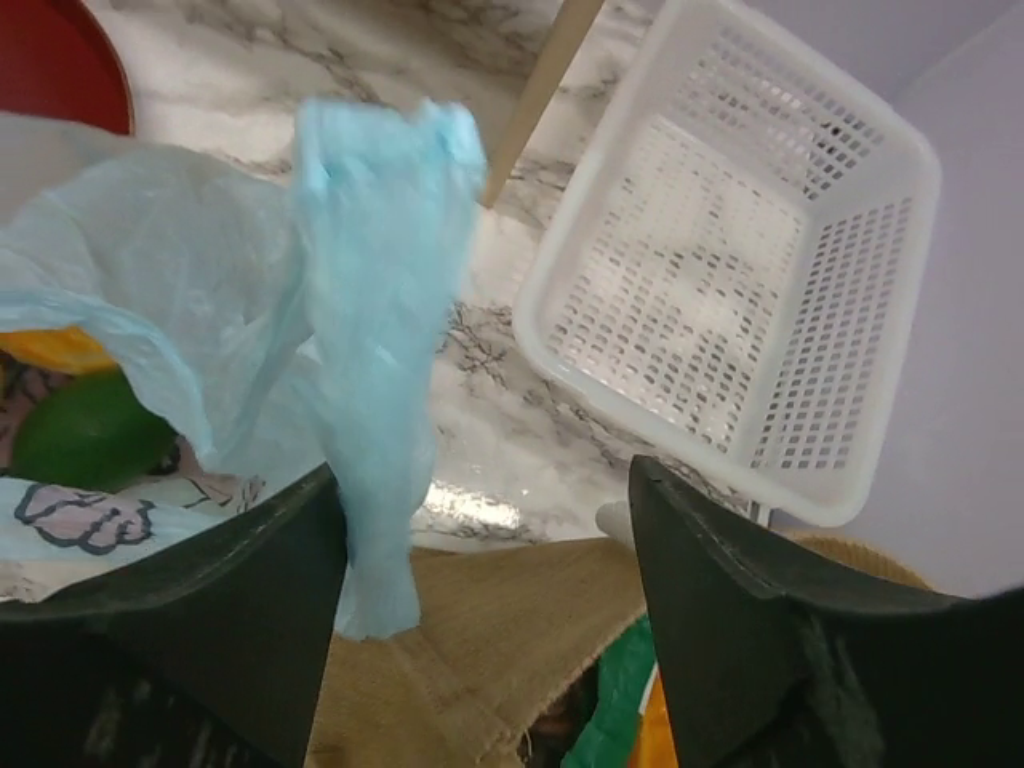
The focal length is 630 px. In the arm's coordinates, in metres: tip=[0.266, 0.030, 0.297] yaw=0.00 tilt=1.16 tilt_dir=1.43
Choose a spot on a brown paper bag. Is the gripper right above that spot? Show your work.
Brown paper bag: at (480, 640)
Spot straight below the gripper: (380, 529)
Error right in the picture ~ 0.023 m
Error up in the picture ~ -0.051 m
Picture right, in the arm's axes = (cos(yaw), sin(yaw)) = (cos(0.00), sin(0.00)) = (1.000, 0.000)
Picture up, in the arm's axes = (-sin(yaw), cos(yaw)) = (0.000, 1.000)
Move = error right * picture right + error up * picture up = 0.023 * (1.000, 0.000) + (-0.051) * (0.000, 1.000) = (0.023, -0.051) m
Target = tip + move = (0.266, 0.030) + (0.023, -0.051) = (0.289, -0.021) m
Distance to move = sqrt(0.023**2 + (-0.051)**2) = 0.056 m
Lined up (within 0.02 m)? 0.056 >= 0.02, so no
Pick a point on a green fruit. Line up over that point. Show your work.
Green fruit: at (88, 432)
Spot straight below the gripper: (380, 529)
Error right in the picture ~ -0.159 m
Error up in the picture ~ 0.046 m
Picture right, in the arm's axes = (cos(yaw), sin(yaw)) = (cos(0.00), sin(0.00)) = (1.000, 0.000)
Picture up, in the arm's axes = (-sin(yaw), cos(yaw)) = (0.000, 1.000)
Move = error right * picture right + error up * picture up = -0.159 * (1.000, 0.000) + 0.046 * (0.000, 1.000) = (-0.159, 0.046) m
Target = tip + move = (0.266, 0.030) + (-0.159, 0.046) = (0.107, 0.076) m
Distance to move = sqrt((-0.159)**2 + 0.046**2) = 0.166 m
Lined up already (within 0.02 m)? 0.166 >= 0.02, so no
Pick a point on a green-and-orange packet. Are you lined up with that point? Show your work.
Green-and-orange packet: at (624, 724)
Spot straight below the gripper: (380, 529)
Error right in the picture ~ 0.089 m
Error up in the picture ~ -0.088 m
Picture right, in the arm's axes = (cos(yaw), sin(yaw)) = (cos(0.00), sin(0.00)) = (1.000, 0.000)
Picture up, in the arm's axes = (-sin(yaw), cos(yaw)) = (0.000, 1.000)
Move = error right * picture right + error up * picture up = 0.089 * (1.000, 0.000) + (-0.088) * (0.000, 1.000) = (0.089, -0.088) m
Target = tip + move = (0.266, 0.030) + (0.089, -0.088) = (0.355, -0.058) m
Distance to move = sqrt(0.089**2 + (-0.088)**2) = 0.125 m
Lined up (within 0.02 m)? 0.125 >= 0.02, so no
